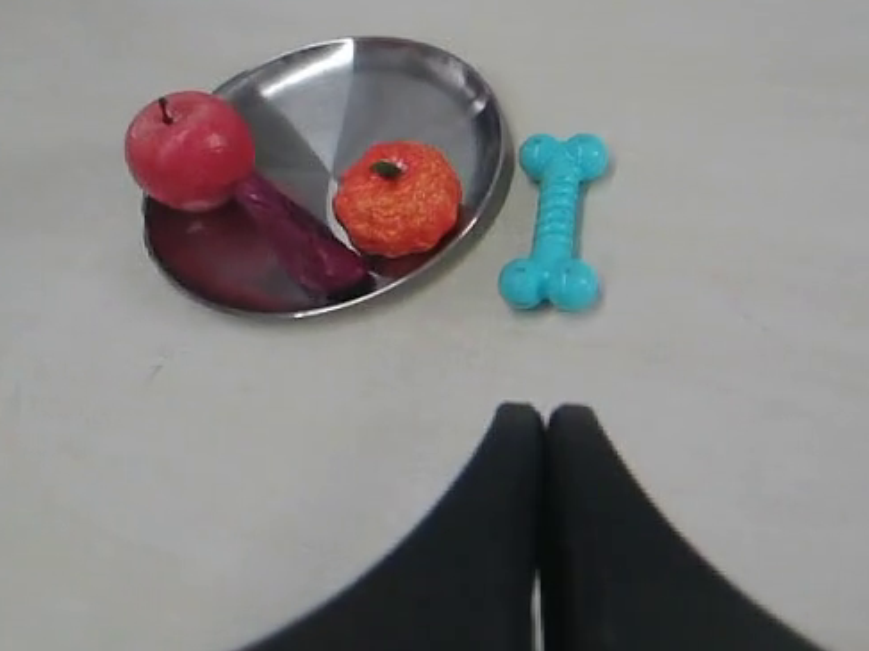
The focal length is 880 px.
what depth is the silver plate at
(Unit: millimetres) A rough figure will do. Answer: 686 millimetres
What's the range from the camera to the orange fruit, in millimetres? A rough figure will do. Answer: 542 millimetres
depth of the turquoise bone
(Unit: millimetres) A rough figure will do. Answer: 545 millimetres
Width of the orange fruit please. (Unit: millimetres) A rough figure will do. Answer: 82 millimetres
